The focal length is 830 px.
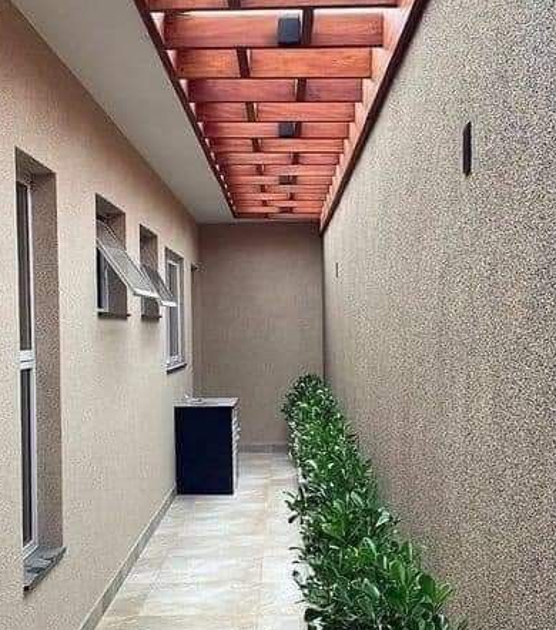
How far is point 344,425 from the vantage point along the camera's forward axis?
5.85m

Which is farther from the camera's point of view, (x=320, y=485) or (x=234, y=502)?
(x=234, y=502)

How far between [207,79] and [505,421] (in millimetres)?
2763

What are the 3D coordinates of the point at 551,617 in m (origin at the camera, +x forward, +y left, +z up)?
(1.40, -0.47, -0.52)

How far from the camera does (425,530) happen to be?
268 centimetres

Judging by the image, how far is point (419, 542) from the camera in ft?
9.18

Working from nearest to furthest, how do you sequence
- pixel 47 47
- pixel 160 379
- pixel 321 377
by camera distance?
1. pixel 47 47
2. pixel 160 379
3. pixel 321 377

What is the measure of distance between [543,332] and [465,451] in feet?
2.35

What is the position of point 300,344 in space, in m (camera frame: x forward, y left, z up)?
(10.64, -0.29, -0.38)

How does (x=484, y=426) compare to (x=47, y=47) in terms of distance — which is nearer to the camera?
(x=484, y=426)

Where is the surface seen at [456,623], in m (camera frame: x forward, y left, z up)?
(2.23, -0.49, -0.84)

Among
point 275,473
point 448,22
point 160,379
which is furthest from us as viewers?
point 275,473

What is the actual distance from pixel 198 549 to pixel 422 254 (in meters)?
3.92

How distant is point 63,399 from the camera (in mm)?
3830

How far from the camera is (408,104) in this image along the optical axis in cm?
300

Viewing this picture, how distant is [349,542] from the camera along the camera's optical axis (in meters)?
2.86

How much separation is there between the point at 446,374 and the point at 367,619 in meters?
0.69

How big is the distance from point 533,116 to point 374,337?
276 centimetres

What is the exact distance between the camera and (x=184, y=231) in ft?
29.1

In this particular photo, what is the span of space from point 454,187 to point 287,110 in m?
2.65

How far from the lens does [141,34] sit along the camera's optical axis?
11.3 feet

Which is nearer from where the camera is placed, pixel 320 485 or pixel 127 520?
pixel 320 485

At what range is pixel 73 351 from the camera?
4.02 m
